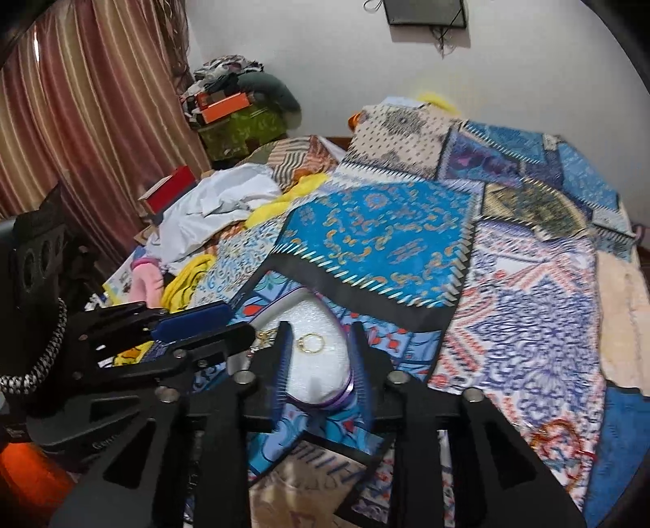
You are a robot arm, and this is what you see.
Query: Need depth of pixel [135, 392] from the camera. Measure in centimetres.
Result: 7.3 centimetres from the camera.
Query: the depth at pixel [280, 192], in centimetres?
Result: Pixel [280, 192] sits about 77.7 centimetres away.
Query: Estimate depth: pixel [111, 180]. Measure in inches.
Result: Roughly 44.4 inches.
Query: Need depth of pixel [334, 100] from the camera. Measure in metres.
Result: I'd say 1.312 metres.
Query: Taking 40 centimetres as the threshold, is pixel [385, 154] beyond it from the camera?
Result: yes
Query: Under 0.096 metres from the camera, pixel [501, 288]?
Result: no
